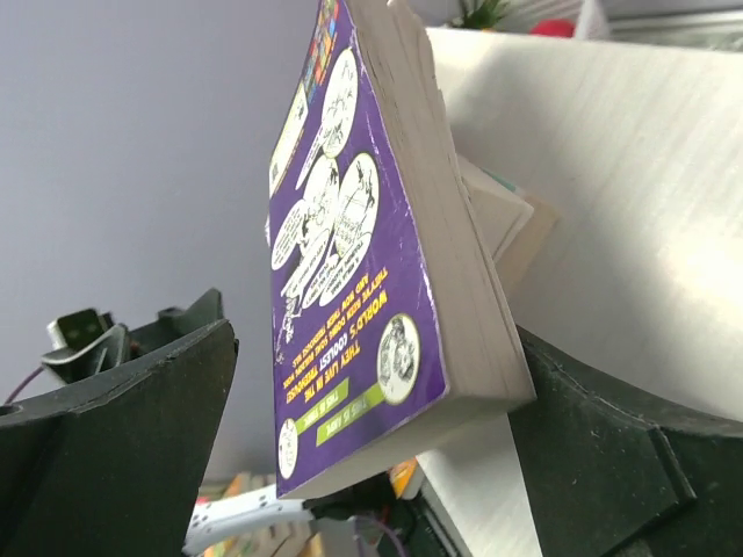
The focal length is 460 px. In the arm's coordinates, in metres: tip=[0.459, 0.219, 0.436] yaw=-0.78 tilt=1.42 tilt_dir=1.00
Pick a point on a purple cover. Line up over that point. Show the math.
Purple cover: at (356, 345)
Spot straight below the gripper: (364, 332)
Error right in the image ≈ 0.003 m
Error up in the image ≈ -0.006 m
Image right, in the arm's axes = (cos(yaw), sin(yaw)) = (cos(-0.78), sin(-0.78)) = (0.711, -0.703)
Image up, in the arm's axes = (-sin(yaw), cos(yaw)) = (0.703, 0.711)
Move = error right × image right + error up × image up = 0.003 × (0.711, -0.703) + (-0.006) × (0.703, 0.711) = (-0.002, -0.006) m
New position = tip + move = (0.459, 0.219) + (-0.002, -0.006) = (0.457, 0.213) m
Distance to move = √((-0.002)² + (-0.006)²) = 0.006 m
Already lined up (within 0.02 m)? 0.006 < 0.02, so yes
